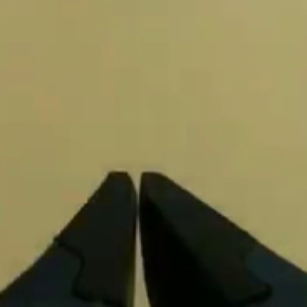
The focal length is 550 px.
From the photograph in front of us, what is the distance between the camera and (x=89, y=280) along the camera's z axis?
0.06 metres

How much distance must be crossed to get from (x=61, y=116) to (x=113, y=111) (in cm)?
1.8

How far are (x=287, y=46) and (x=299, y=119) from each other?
29 mm

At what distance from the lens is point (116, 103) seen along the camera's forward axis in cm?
18.8

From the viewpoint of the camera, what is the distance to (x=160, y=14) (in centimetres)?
20.1

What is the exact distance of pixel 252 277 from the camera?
0.07 m

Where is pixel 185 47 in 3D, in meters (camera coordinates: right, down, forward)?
(0.011, -0.039, 0.198)

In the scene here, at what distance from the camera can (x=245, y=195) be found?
7.29 inches

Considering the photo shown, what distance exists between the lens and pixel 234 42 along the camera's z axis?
0.20 meters

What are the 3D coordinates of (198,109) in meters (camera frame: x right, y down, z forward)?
(0.015, -0.015, 0.191)

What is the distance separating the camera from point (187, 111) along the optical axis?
0.19 metres

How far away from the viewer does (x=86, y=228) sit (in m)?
0.08

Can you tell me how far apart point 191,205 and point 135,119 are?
10.0cm

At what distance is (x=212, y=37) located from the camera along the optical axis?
0.20 meters

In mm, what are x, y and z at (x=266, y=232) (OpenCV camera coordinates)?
(35, 25, 183)

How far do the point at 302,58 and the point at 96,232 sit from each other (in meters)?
0.15
